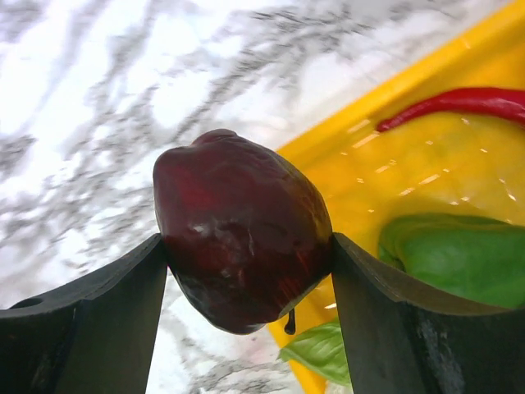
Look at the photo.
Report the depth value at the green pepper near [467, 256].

0.174 m

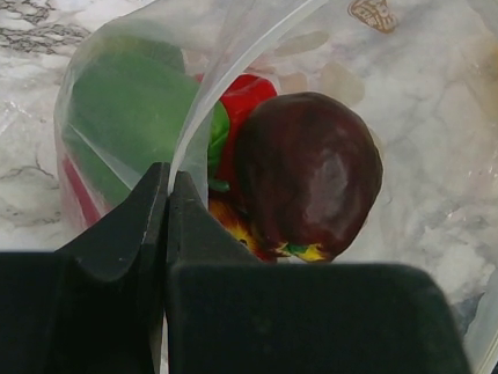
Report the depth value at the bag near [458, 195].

0.425 m

